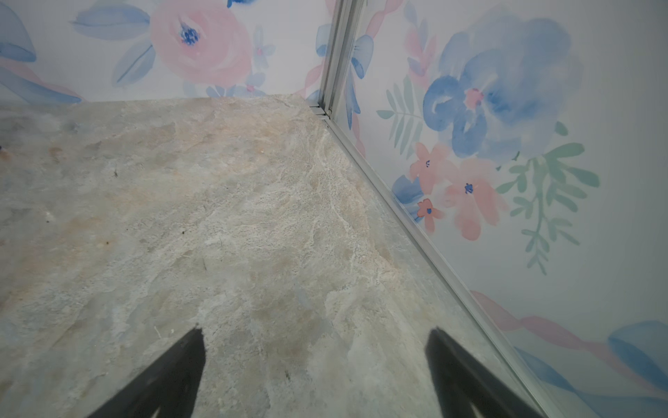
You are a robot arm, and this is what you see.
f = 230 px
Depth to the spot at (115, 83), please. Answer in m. 0.351 m.
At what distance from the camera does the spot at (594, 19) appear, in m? 0.180 m.
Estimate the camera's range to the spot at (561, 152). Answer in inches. 8.4 in.
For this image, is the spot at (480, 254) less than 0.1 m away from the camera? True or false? False.
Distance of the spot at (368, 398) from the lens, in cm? 19.1 cm.
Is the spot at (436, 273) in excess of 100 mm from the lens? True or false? True.
